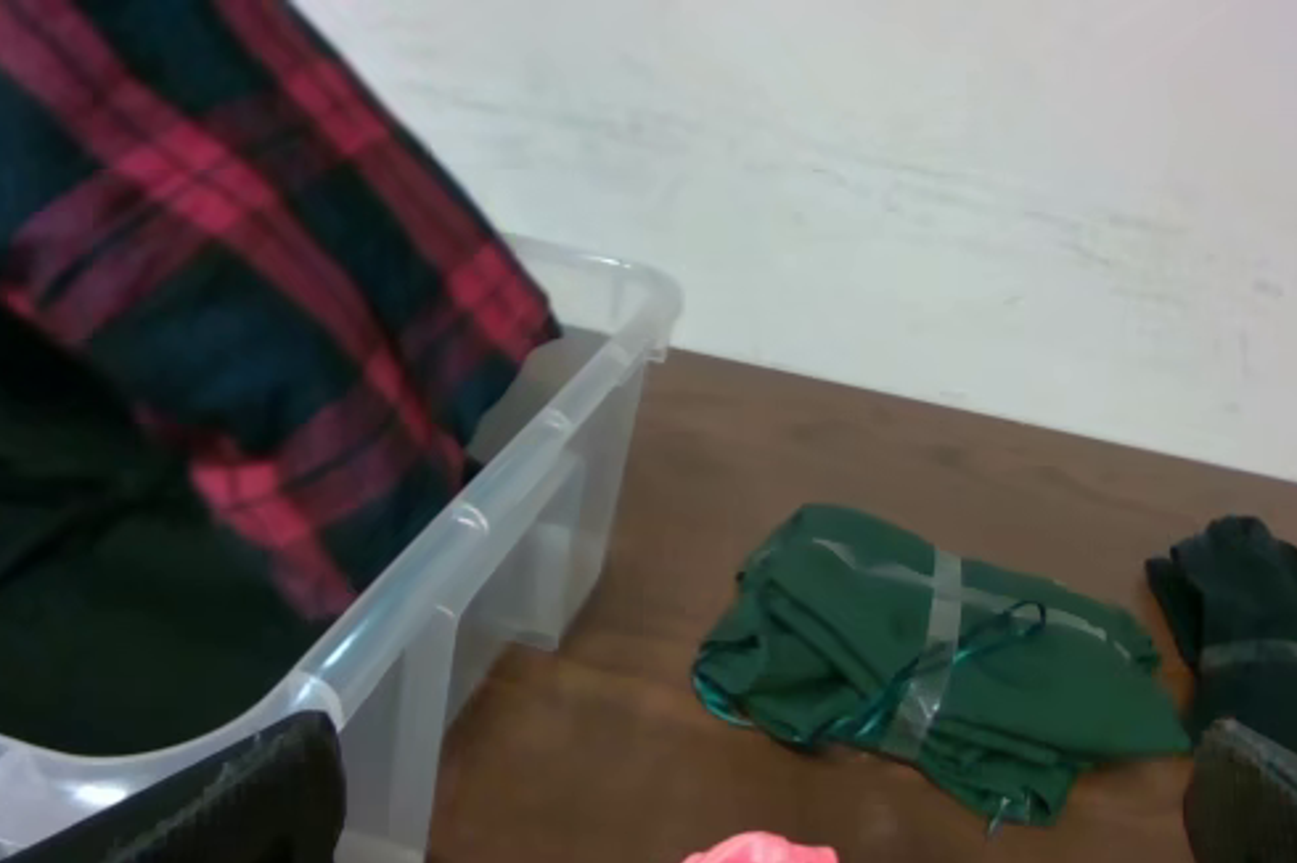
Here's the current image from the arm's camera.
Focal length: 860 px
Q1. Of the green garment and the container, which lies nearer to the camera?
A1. container

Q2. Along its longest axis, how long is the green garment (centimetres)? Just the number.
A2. 16.4

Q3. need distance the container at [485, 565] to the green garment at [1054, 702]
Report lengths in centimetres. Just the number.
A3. 21.0

